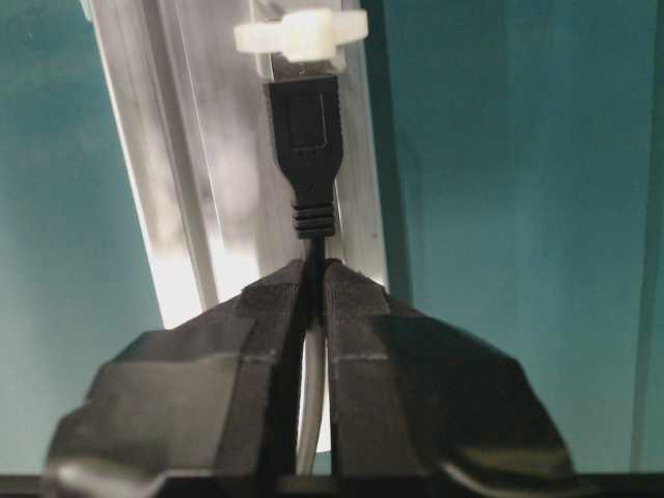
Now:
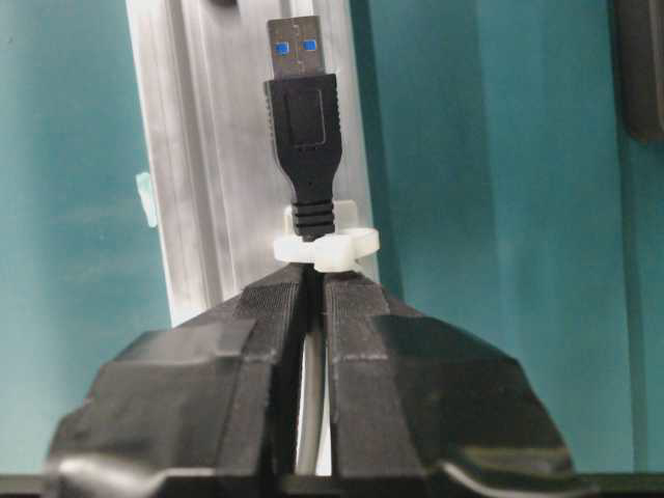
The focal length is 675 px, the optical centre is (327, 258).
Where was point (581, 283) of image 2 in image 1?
[596, 97]
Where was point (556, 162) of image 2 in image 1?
out of view
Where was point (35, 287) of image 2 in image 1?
out of view
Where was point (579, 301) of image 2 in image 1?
[592, 118]
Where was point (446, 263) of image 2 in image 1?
[442, 74]
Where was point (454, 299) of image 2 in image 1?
[450, 118]
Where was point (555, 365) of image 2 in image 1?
[559, 192]
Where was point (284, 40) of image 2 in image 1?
moved
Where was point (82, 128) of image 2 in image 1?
out of view
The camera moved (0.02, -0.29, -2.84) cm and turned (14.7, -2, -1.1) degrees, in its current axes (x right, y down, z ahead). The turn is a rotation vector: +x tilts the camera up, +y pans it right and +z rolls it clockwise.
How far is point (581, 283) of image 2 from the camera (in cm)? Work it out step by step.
Match in image 1: (596, 97)
Lens distortion: small
Without the rotation = (596, 97) rotated by (-14.7, 2, 1.1) degrees = (618, 277)
Parallax in x = 618 - 581 = 37 px
Pixels from centre = 618 - 327 = 291 px
Depth = (focal length * move right - pixels from centre * move ahead) / parallax = (675 * 0.02 - 291 * (-2.84)) / 37 = (13.5 - (-826.44)) / 37 = 839.94 / 37 = 22.7 cm
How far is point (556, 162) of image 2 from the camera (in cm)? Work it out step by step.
Match in image 1: out of view, so can't triangulate
Estimated depth ~ 22.3 cm
